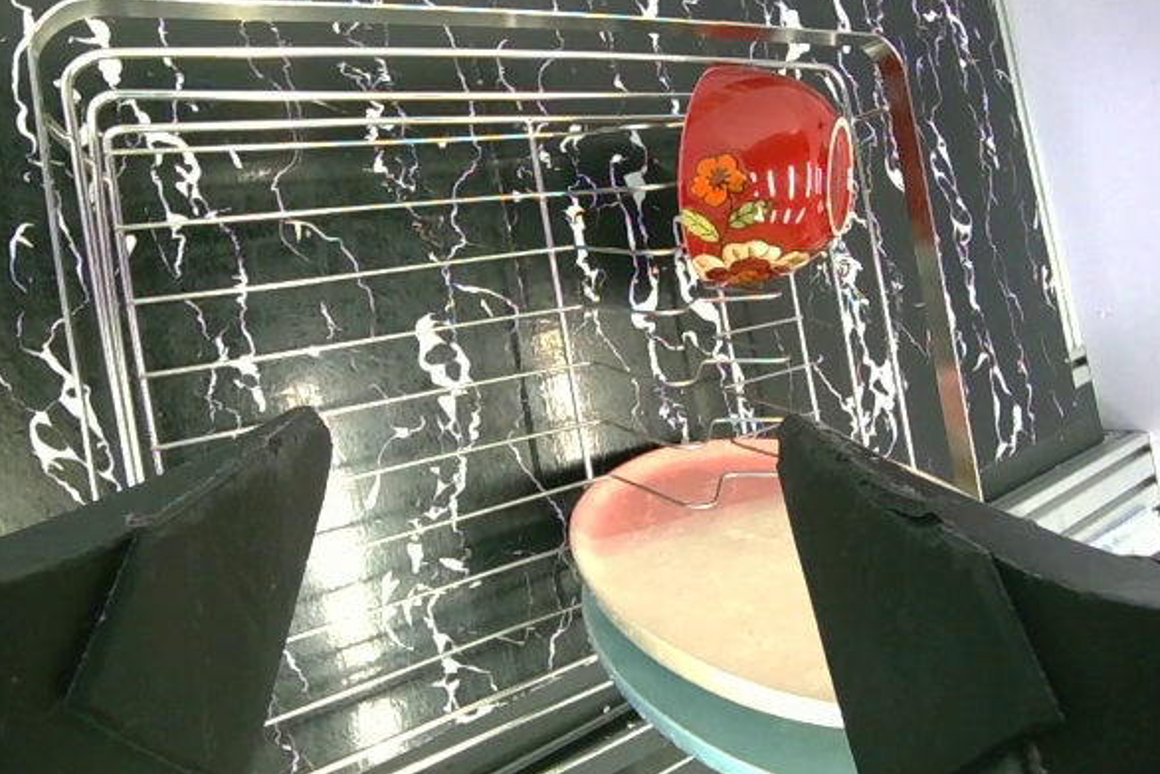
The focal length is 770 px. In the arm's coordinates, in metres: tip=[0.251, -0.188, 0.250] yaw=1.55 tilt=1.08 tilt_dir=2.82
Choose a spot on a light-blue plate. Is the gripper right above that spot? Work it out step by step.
Light-blue plate: pixel (713, 741)
Going straight down, the gripper lands at: (306, 424)
Offset right in the image: about 0.115 m
Offset up in the image: about -0.109 m
Image right, in the arm's axes = (cos(yaw), sin(yaw)) = (cos(1.55), sin(1.55)) = (0.021, 1.000)
Image up, in the arm's axes = (-sin(yaw), cos(yaw)) = (-1.000, 0.021)
Move = offset right * image right + offset up * image up = 0.115 * (0.021, 1.000) + (-0.109) * (-1.000, 0.021) = (0.111, 0.113) m
Goal = tip + move = (0.251, -0.188) + (0.111, 0.113) = (0.362, -0.075) m
Distance to move = sqrt(0.111^2 + 0.113^2) = 0.158 m
Lined up (within 0.02 m)? 0.158 >= 0.02, so no
